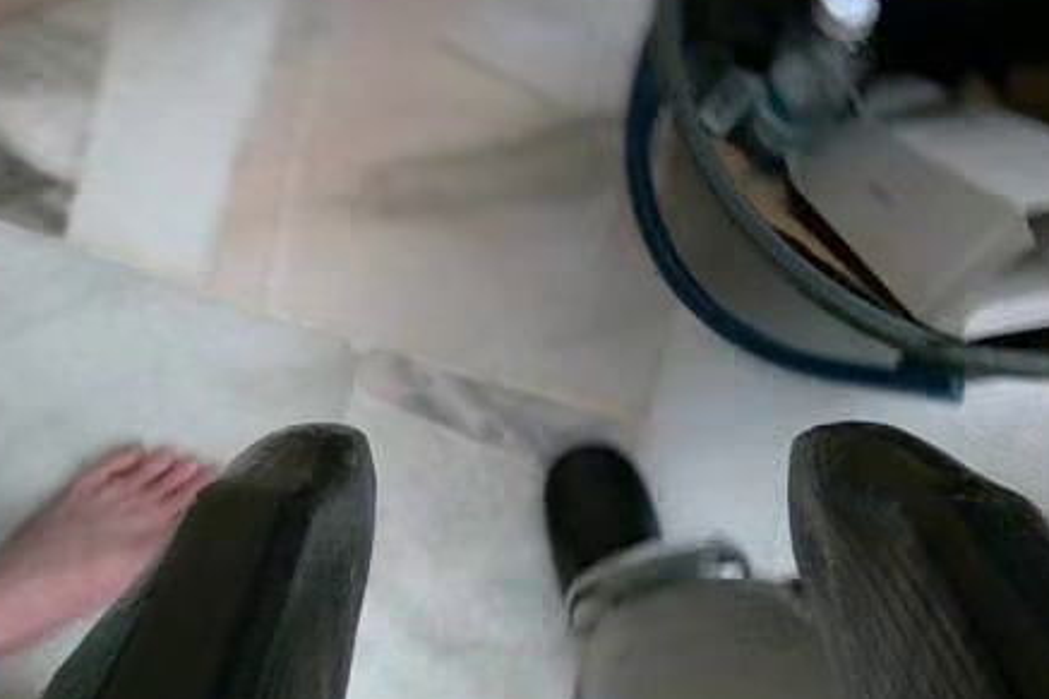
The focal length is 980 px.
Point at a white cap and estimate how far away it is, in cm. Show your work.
Location: (848, 3)
Opposite edges: (814, 6), (879, 6)
Apparent span = 879 - 814 = 65 px
Actual span ≈ 3.4 cm
Depth = focal length · actual span / apparent span = 980 · 3.4 / 65 = 51.3 cm
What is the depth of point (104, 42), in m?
0.676
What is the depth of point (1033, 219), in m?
0.437
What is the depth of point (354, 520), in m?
0.091
